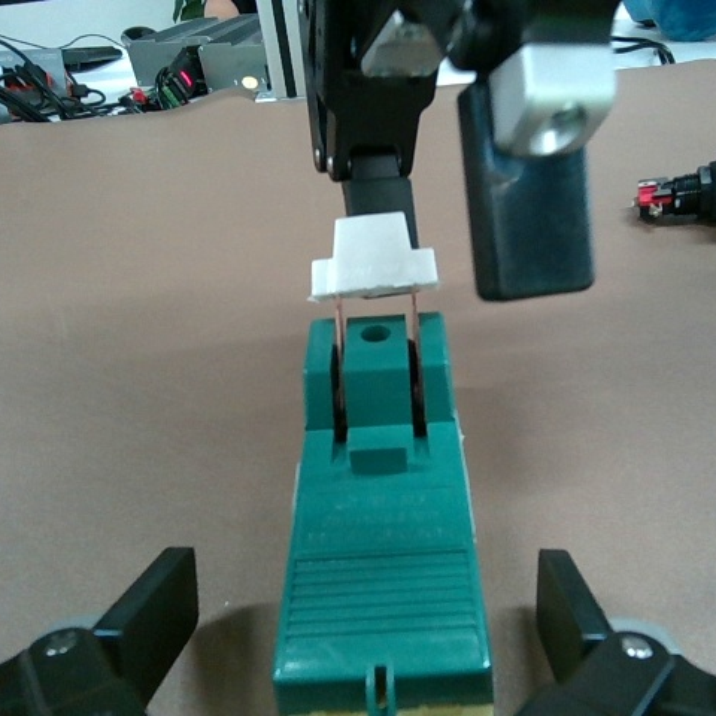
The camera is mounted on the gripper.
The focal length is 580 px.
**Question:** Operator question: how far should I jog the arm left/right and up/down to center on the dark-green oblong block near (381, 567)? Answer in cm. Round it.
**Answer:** To center the dark-green oblong block near (381, 567) on the tool axis, the gripper moves 1 centimetre right and 2 centimetres up.

